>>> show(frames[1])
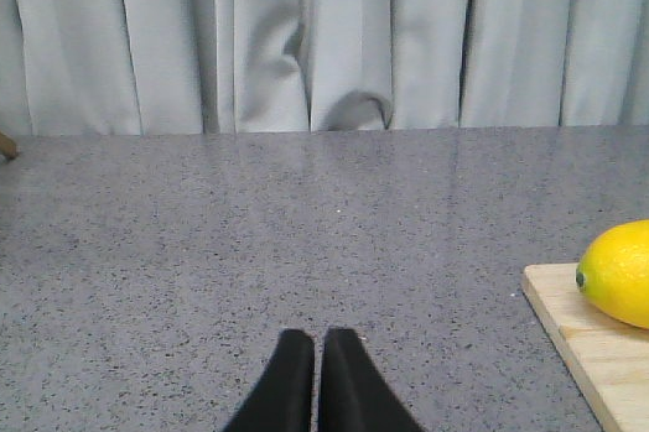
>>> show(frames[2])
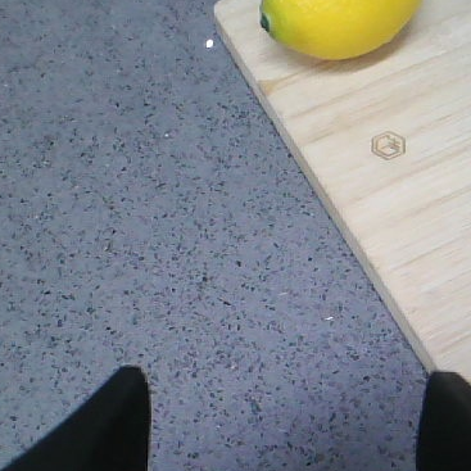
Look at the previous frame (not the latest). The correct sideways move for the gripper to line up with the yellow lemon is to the right.
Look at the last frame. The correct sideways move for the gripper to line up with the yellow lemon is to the right.
